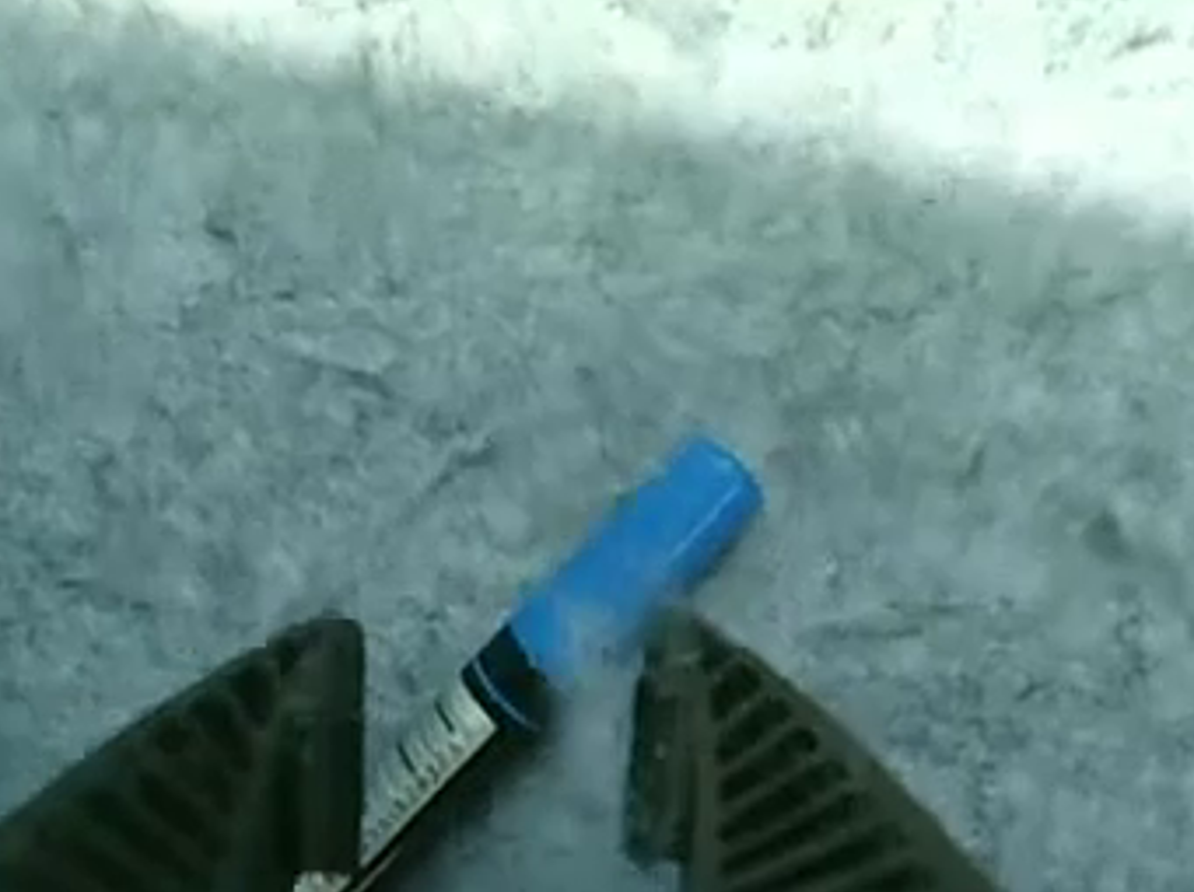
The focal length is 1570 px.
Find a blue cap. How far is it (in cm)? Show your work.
Pixel: (688, 515)
Endpoints: (538, 662), (744, 463)
Size in pixels = sqrt((744 - 538)^2 + (662 - 463)^2) = 286 px
Real size ≈ 2.7 cm
Distance from the camera = focal length * real size / size in pixels = 1570 * 2.7 / 286 = 14.8 cm
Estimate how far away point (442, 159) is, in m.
0.156
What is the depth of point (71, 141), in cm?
16.3
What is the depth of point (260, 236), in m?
0.160
